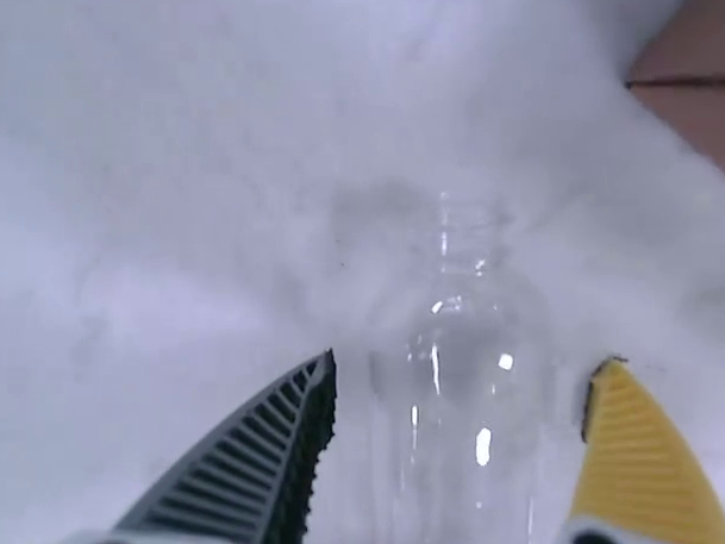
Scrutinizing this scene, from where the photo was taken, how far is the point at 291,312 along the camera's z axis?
0.459ft

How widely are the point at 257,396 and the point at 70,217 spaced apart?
64mm

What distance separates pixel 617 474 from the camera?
0.089 m

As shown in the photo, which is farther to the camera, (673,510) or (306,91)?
(306,91)

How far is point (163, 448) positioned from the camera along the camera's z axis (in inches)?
5.84

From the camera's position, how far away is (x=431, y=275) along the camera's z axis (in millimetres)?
140

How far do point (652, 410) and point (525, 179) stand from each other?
6.0 centimetres

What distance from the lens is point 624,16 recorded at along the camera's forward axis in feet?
0.408

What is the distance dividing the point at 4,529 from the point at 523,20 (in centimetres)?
19.2

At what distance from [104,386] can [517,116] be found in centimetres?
12.5

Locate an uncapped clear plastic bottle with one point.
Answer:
(470, 272)

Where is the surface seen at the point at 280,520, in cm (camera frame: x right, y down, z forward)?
(-1.3, 3.9, 8.6)

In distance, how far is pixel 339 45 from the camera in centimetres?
12.2

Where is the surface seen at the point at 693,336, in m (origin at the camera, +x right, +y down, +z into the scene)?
(0.094, 0.018, 0.152)

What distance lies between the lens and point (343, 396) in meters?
0.149

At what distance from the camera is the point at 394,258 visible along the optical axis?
0.452 ft

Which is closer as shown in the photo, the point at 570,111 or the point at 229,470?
the point at 229,470
